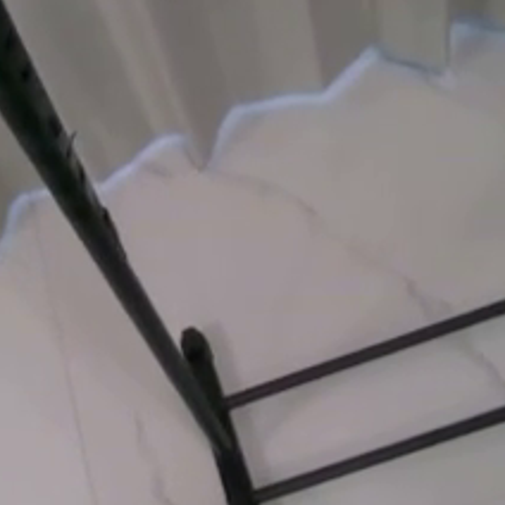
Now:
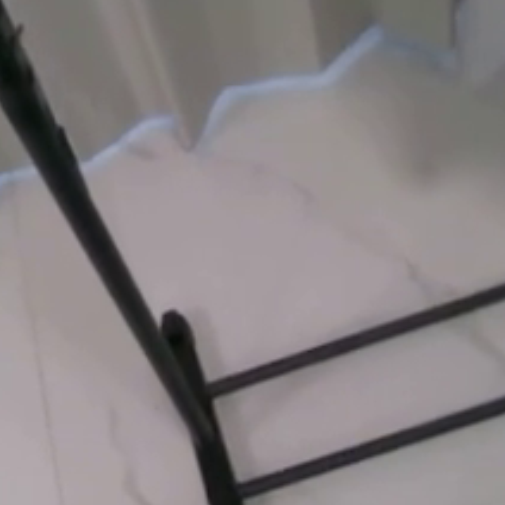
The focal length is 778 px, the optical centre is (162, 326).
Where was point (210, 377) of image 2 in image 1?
[228, 390]
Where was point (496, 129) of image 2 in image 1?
[489, 150]
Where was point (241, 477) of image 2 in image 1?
[258, 483]
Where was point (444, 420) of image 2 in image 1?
[441, 430]
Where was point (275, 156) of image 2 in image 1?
[282, 174]
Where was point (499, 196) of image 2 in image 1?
[491, 216]
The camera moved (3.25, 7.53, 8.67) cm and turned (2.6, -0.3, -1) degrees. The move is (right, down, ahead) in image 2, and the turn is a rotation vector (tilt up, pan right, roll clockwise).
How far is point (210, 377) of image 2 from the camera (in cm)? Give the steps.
In image 1: (228, 390)
Lens distortion: small
Corrected for the turn = (228, 390) rotated by (-2.6, 0.3, 1) degrees = (231, 427)
Parallax in y = 427 - 377 = 50 px
Pixels from centre = 427 - 326 = 101 px
Depth = (focal length * move down - pixels from centre * move ahead) / parallax = (778 * 7.53 - 101 * 8.67) / 50 = (5858.34 - 875.67) / 50 = 4982.67 / 50 = 99.7 cm
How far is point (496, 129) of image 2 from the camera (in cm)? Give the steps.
In image 1: (489, 150)
Lens distortion: small
Corrected for the turn = (489, 150) rotated by (-2.6, 0.3, 1) degrees = (494, 192)
Parallax in y = 192 - 129 = 63 px
Pixels from centre = 192 - 326 = -134 px
Depth = (focal length * move down - pixels from centre * move ahead) / parallax = (778 * 7.53 - (-134) * 8.67) / 63 = (5858.34 - (-1161.78)) / 63 = 7020.12 / 63 = 111.4 cm
